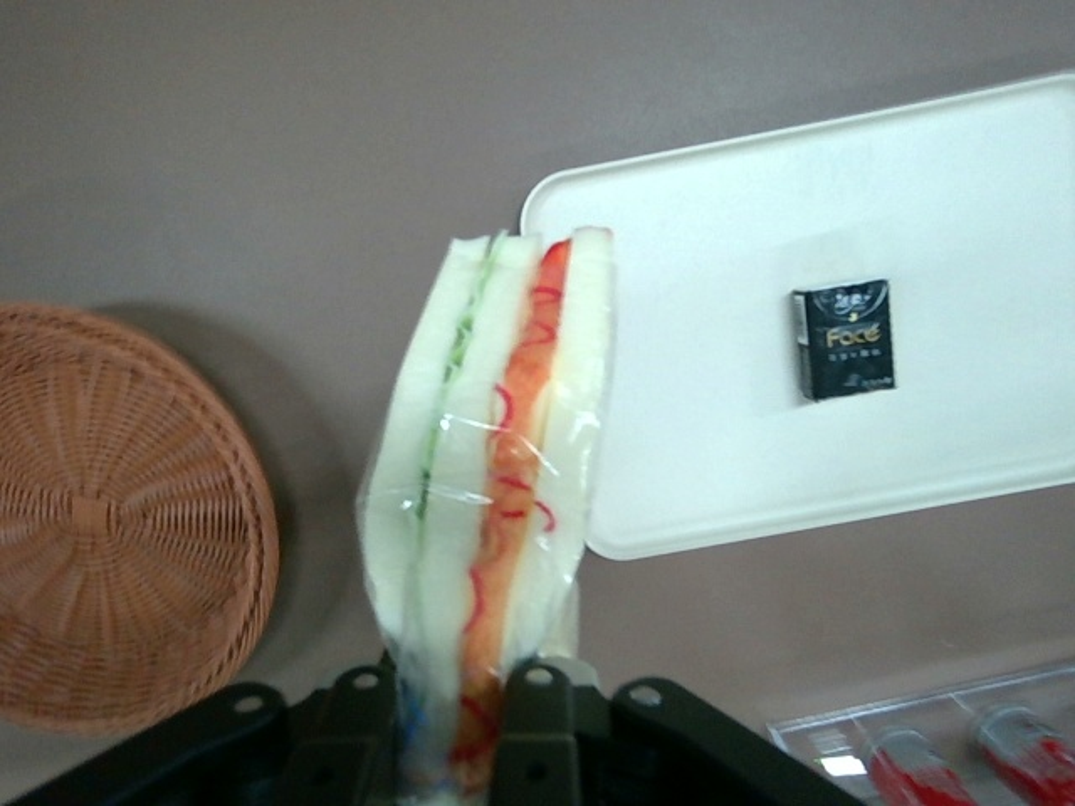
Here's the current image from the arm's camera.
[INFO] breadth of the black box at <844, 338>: 0.056 meters
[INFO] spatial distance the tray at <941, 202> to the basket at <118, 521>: 0.596 meters
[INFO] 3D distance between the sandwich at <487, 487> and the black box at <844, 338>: 0.348 meters
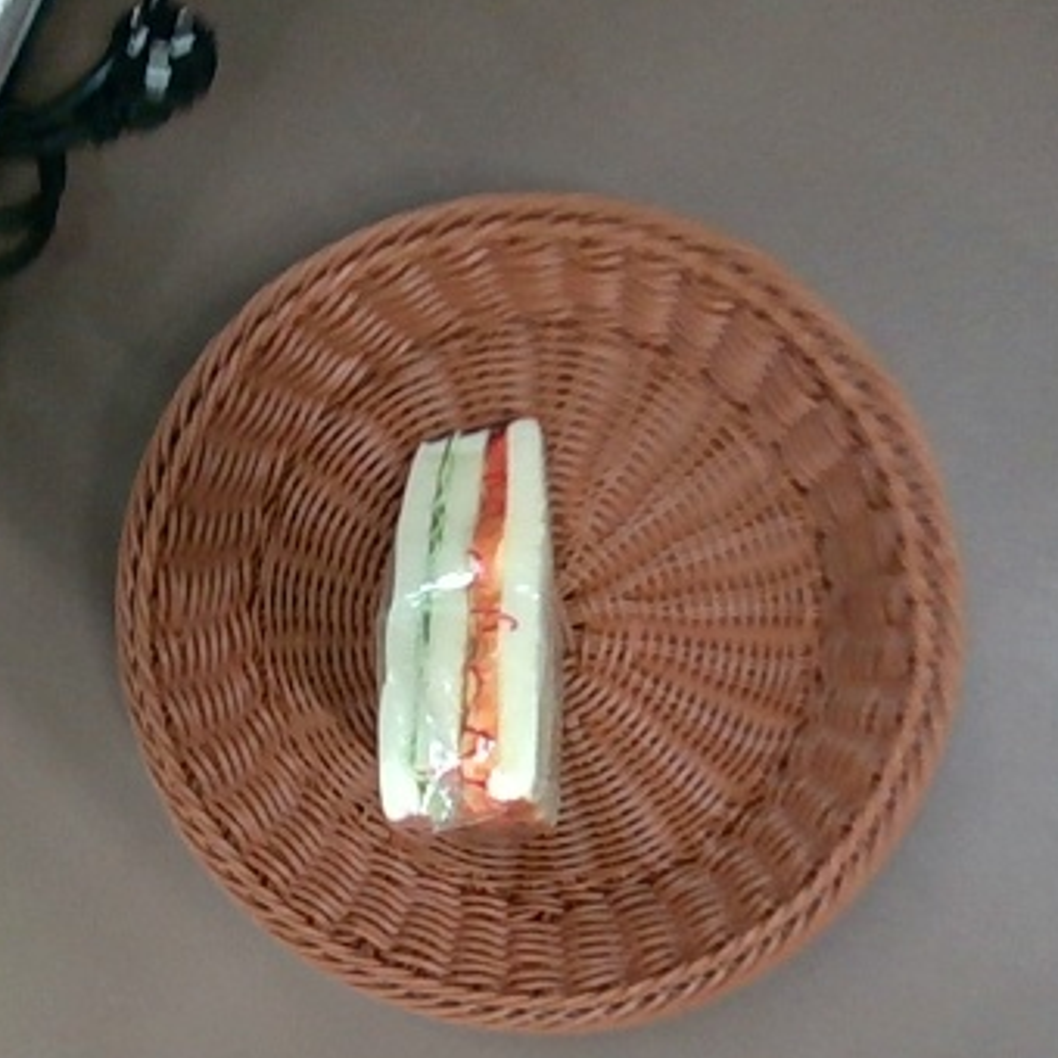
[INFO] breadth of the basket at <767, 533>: 0.289 meters
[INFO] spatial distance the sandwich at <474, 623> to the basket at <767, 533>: 0.124 meters
